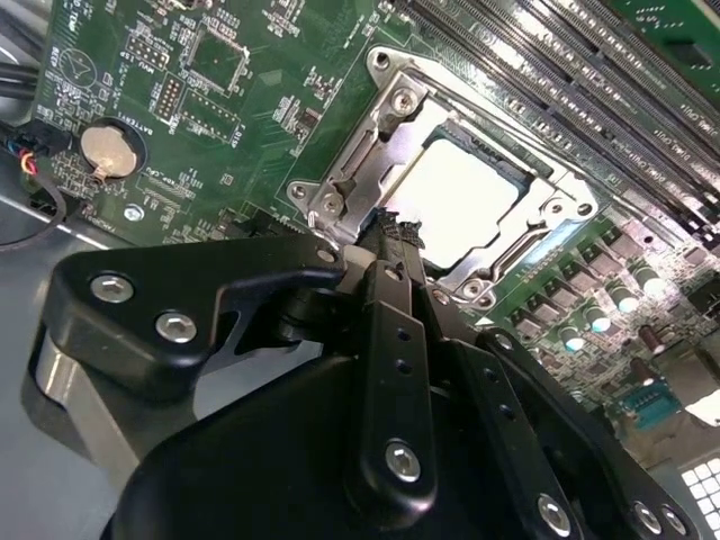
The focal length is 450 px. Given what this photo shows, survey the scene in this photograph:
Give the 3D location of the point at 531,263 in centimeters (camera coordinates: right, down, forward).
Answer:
(7.2, -0.2, 18.4)

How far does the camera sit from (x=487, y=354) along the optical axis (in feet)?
0.330

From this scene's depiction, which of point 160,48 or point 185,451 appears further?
point 160,48

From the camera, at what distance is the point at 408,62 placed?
0.141 metres

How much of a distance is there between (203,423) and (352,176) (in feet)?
0.371

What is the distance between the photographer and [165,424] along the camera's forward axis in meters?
0.067

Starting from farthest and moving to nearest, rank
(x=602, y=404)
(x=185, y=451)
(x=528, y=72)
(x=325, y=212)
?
(x=602, y=404) > (x=325, y=212) > (x=528, y=72) > (x=185, y=451)

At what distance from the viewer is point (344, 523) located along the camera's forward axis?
0.058 m

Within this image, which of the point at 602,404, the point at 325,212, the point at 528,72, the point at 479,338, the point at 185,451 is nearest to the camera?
the point at 185,451

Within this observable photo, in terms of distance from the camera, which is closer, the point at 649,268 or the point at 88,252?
the point at 88,252

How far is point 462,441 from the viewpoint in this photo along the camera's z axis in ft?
0.265

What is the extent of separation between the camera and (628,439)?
0.226 meters

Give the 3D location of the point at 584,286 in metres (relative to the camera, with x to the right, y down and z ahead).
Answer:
(0.093, 0.008, 0.182)

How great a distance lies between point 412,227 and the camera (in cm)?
16.2

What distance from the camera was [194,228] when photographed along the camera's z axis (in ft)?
0.605

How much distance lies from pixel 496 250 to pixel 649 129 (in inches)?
2.55

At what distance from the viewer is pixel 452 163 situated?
0.504 feet

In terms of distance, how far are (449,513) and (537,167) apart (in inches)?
5.05

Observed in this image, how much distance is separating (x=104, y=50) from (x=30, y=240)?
7.1cm

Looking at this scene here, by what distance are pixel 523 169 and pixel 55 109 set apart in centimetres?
16.8

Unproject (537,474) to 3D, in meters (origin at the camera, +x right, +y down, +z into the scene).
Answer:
(0.029, 0.033, 0.071)

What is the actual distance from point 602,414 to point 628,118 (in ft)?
0.512

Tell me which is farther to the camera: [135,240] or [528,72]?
[135,240]
